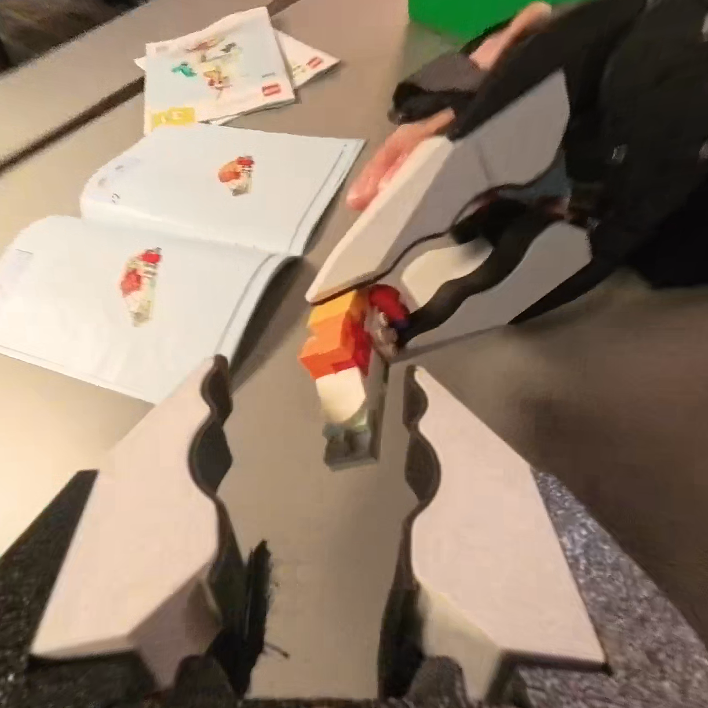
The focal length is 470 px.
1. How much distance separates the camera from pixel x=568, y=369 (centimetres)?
23.2
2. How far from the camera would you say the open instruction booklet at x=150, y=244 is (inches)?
11.1
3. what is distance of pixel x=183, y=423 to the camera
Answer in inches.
4.0
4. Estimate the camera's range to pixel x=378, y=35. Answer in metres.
0.477
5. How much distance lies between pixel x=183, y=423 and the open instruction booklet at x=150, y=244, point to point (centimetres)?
21.5
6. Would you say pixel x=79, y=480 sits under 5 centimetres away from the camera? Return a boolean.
False
